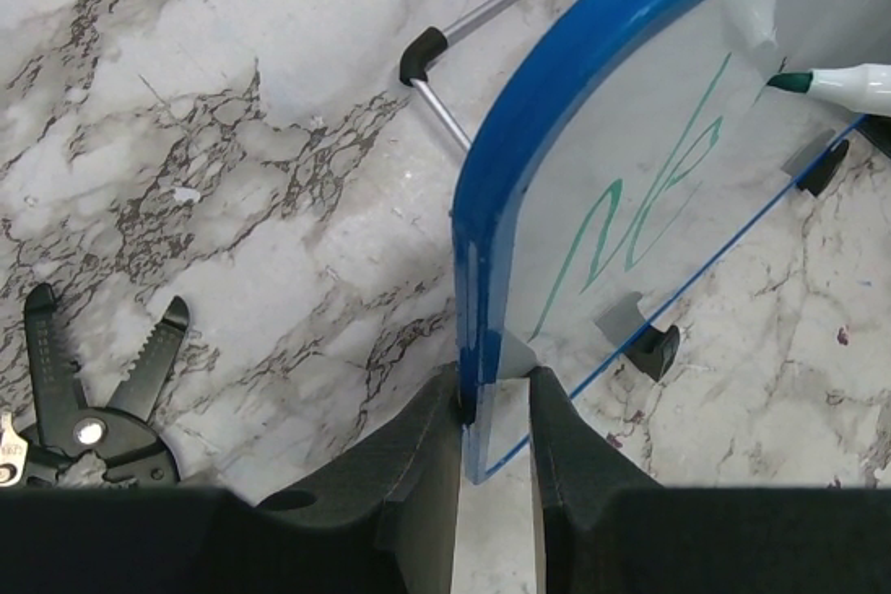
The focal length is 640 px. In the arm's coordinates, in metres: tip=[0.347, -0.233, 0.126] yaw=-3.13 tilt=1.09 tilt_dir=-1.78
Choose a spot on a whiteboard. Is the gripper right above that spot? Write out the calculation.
Whiteboard: at (649, 65)
Spot straight below the gripper: (496, 381)
Error right in the picture ≈ -0.014 m (as if seen from straight overhead; perspective puts the point's pixel right of the landing spot)
Error up in the picture ≈ 0.032 m
Picture right, in the arm's axes = (cos(yaw), sin(yaw)) = (cos(-3.13), sin(-3.13)) = (-1.000, -0.012)
Picture up, in the arm's axes = (-sin(yaw), cos(yaw)) = (0.012, -1.000)
Move = error right × picture right + error up × picture up = -0.014 × (-1.000, -0.012) + 0.032 × (0.012, -1.000) = (0.014, -0.032) m
Goal = tip + move = (0.347, -0.233) + (0.014, -0.032) = (0.361, -0.265) m
Length of the move = √(0.014² + (-0.032)²) = 0.035 m
Lined up (within 0.02 m)? 0.035 ≥ 0.02, so no
